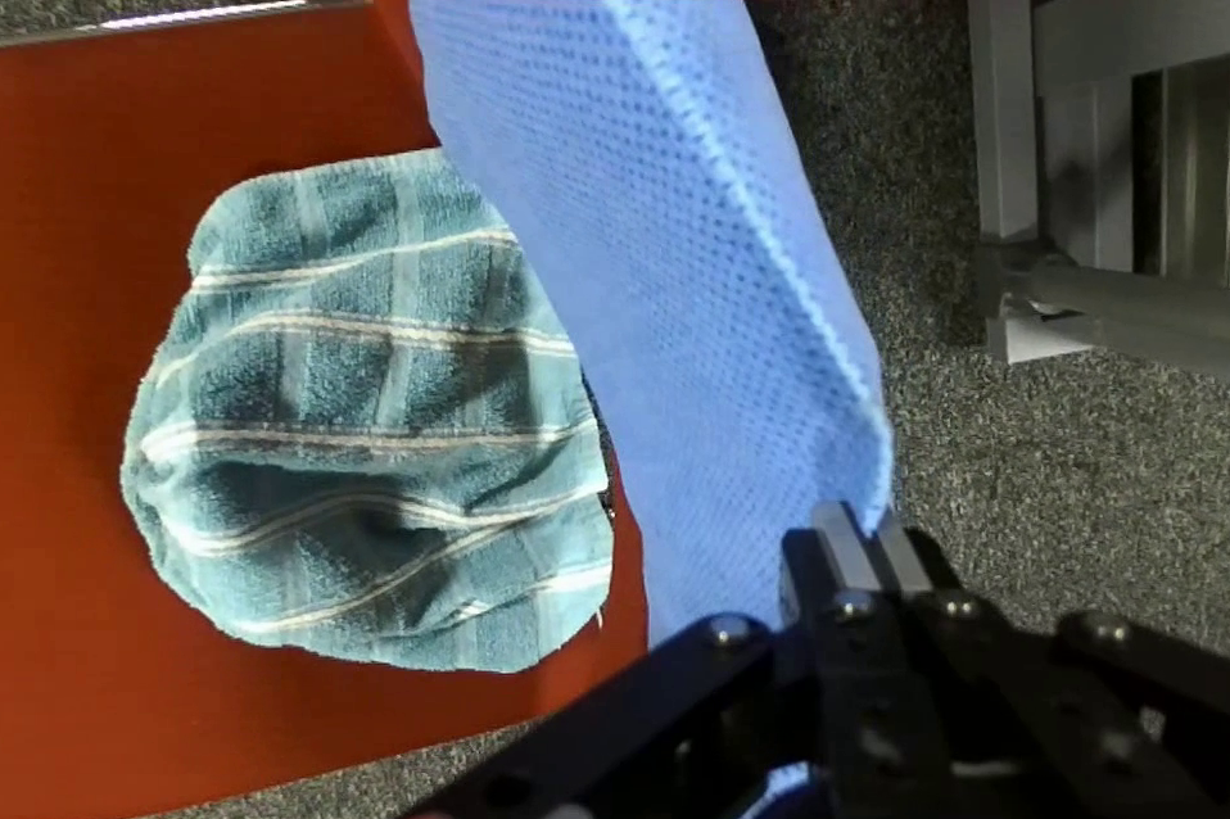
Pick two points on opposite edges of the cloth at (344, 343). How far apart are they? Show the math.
Actual size ≈ 28.2 cm
Opposite edges: (320, 168), (390, 663)
Size in the image = √((390 - 320)² + (663 - 168)²) = 500 px
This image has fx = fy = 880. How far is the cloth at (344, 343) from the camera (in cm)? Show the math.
Distance from the camera = focal length · actual size / size in the image = 880 · 28.2 / 500 = 49.6 cm
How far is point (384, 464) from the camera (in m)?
0.464
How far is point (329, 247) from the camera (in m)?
0.467
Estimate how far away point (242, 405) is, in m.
0.407
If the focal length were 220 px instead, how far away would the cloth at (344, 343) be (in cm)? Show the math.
Distance from the camera = focal length · actual size / size in the image = 220 · 28.2 / 500 = 12.4 cm
